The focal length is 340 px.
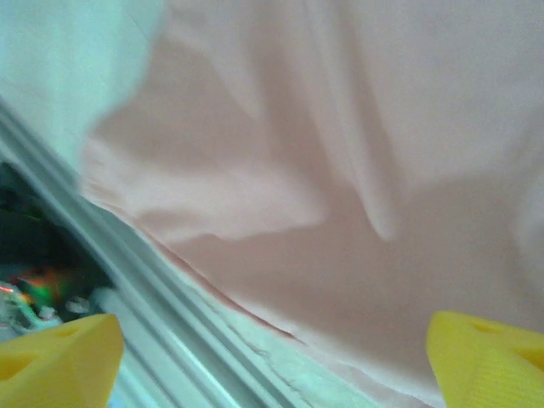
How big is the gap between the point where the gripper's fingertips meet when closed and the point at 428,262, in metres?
0.12

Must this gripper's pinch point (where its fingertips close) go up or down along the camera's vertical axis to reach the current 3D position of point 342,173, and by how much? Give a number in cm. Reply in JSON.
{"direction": "up", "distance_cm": 5.3}

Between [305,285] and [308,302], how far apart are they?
1.1cm

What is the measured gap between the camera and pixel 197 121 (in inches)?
9.49

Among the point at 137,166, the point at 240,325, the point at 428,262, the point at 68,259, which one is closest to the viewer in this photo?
the point at 428,262

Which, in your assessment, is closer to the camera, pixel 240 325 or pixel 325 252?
pixel 325 252

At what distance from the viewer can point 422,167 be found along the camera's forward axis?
0.581ft

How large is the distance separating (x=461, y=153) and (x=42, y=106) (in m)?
0.36

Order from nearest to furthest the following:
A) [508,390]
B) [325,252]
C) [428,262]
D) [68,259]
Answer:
[508,390]
[428,262]
[325,252]
[68,259]

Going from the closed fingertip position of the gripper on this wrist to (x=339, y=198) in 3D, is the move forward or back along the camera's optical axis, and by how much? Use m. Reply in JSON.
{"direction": "forward", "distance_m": 0.104}

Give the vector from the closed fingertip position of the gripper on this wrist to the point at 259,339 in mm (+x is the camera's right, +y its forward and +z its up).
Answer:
(-7, 131, -55)

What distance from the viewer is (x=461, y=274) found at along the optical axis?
0.559ft

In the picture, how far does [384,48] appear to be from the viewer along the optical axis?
0.603ft

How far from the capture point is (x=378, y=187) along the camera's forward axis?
0.614 ft

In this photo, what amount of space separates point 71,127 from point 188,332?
214mm

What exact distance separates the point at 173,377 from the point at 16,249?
6.90 inches

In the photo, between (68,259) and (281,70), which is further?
(68,259)

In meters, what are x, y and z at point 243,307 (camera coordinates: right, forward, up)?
(-0.017, 0.228, -0.070)

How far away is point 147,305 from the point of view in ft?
0.87

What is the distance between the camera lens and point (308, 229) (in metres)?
0.21

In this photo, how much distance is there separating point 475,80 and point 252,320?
18.9 centimetres

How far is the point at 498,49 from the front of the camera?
161 millimetres

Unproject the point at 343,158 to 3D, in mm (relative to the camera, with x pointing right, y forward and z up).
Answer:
(44, 195, 27)

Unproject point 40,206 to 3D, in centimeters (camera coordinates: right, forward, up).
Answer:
(-22.3, 32.4, -0.2)

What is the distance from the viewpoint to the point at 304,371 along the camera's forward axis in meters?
0.21
